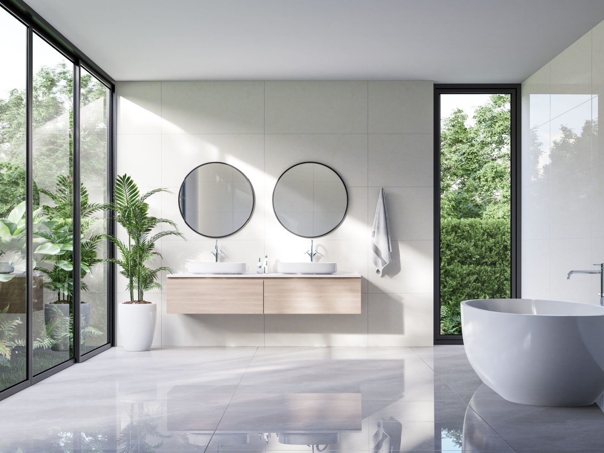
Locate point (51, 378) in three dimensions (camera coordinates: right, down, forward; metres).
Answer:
(-1.95, 1.18, 4.17)

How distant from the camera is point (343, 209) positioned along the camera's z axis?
563 cm

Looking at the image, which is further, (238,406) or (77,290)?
(77,290)

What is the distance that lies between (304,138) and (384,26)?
169 centimetres

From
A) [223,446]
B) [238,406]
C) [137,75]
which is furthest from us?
[137,75]

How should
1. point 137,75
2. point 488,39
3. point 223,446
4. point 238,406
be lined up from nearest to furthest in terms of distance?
point 223,446 < point 238,406 < point 488,39 < point 137,75

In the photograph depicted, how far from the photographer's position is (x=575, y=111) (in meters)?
4.55

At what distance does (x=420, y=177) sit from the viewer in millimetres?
5654

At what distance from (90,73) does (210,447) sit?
12.6 feet

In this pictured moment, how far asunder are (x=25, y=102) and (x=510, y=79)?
14.9 ft

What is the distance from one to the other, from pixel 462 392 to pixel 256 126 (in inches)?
130

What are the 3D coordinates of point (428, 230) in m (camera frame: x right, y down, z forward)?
(1.32, 0.04, 5.64)

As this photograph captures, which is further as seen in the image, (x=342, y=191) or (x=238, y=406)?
(x=342, y=191)

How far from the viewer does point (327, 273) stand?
5.31 metres

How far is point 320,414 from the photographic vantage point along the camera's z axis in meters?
3.23

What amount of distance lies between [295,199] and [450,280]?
189cm

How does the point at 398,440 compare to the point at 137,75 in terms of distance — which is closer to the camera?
the point at 398,440

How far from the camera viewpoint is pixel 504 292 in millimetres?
5792

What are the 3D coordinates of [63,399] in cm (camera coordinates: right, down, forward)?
(-159, 115, 357)

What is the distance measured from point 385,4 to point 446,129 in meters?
2.26

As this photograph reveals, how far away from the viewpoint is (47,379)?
163 inches

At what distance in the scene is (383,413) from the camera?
10.7 feet

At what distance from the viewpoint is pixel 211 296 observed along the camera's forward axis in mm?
5128
